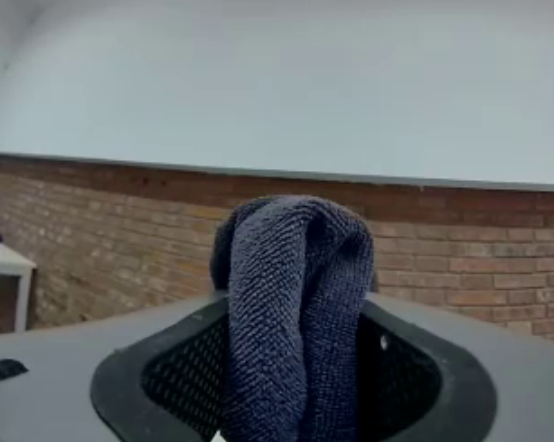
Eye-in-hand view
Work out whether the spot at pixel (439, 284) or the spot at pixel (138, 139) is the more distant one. the spot at pixel (138, 139)
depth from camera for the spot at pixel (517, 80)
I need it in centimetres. 70.4 cm
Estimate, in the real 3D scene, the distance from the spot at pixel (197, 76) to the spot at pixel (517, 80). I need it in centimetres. 134.3 cm
